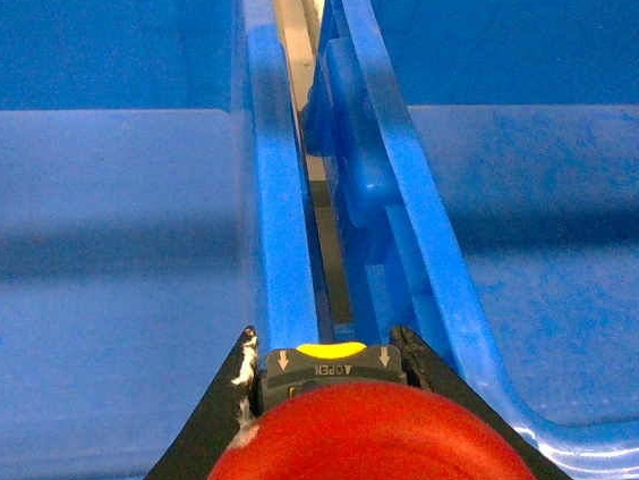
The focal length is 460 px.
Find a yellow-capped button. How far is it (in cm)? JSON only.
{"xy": [335, 351], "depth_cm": 9.0}
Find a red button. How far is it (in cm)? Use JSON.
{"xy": [368, 439], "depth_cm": 6.0}
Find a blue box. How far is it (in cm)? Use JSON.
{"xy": [484, 175], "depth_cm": 39.7}
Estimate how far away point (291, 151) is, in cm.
17.6
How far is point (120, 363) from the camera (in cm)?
28.8
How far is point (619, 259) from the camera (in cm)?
36.6
